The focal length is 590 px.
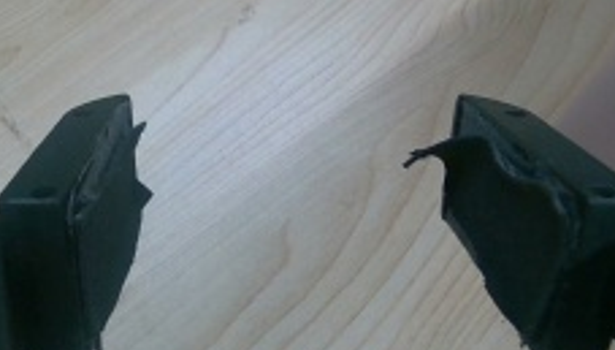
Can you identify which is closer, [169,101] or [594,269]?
[594,269]

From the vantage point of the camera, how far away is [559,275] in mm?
82

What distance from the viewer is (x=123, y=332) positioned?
22.5 cm

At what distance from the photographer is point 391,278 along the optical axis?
24.7 centimetres

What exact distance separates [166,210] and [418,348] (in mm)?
116

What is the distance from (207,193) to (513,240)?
0.18m

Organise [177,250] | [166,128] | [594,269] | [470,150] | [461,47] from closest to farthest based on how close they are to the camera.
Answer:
1. [594,269]
2. [470,150]
3. [177,250]
4. [166,128]
5. [461,47]

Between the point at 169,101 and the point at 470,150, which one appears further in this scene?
the point at 169,101

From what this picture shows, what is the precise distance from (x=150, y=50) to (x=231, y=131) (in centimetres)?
6.1

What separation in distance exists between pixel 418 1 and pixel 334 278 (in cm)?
15.8

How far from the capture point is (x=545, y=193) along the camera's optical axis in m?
0.08

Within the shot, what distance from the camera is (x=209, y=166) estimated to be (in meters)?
0.26

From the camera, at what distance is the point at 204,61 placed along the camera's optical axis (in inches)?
11.11

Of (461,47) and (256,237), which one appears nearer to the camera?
(256,237)

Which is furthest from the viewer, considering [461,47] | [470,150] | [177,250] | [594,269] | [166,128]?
[461,47]

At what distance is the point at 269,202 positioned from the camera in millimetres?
255

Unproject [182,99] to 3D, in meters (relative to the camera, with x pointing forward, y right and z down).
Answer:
(0.272, -0.059, -0.036)

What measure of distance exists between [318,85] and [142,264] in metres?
0.12

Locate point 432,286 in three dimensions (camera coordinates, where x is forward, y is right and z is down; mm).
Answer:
(248, 50, 45)

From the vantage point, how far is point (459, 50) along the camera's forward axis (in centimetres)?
30.2

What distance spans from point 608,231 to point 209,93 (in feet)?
0.72

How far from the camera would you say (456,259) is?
0.25 m

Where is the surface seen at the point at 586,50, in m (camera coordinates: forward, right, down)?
(0.311, 0.141, -0.064)
